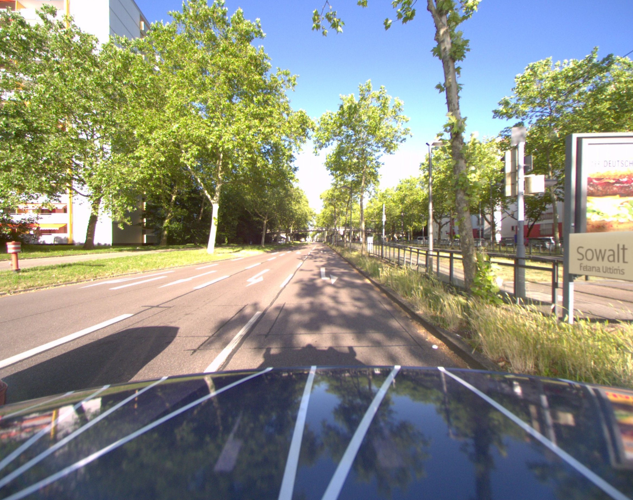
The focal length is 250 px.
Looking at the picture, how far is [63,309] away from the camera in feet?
21.5

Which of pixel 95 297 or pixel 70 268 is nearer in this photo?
pixel 95 297

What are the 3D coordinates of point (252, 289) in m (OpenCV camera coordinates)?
(-2.32, 1.38, 8.82)

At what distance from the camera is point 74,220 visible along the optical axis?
111 feet

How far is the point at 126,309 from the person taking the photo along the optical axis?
21.6 feet

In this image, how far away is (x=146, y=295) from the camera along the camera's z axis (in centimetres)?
819

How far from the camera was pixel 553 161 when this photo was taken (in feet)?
59.0

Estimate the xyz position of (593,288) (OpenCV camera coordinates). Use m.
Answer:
(3.59, 0.49, 3.28)

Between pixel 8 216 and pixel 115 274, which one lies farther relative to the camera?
pixel 8 216

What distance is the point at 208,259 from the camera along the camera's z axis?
19783 millimetres

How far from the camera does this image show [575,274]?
3.26m

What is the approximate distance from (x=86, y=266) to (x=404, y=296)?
50.6 feet

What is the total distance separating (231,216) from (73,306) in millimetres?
40591

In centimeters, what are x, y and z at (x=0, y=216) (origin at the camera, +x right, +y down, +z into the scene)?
(-1869, -198, 1432)

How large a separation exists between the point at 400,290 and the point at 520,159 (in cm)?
393

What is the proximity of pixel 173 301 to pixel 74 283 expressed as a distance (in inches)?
238

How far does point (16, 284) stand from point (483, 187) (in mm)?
14408

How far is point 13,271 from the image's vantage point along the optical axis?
1083 centimetres

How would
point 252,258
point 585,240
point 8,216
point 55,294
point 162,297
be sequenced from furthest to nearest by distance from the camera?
point 252,258, point 8,216, point 55,294, point 162,297, point 585,240

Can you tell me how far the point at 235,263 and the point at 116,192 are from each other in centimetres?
867

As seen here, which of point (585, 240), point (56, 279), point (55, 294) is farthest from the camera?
point (56, 279)

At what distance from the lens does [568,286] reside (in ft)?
10.9

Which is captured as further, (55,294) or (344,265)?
(344,265)
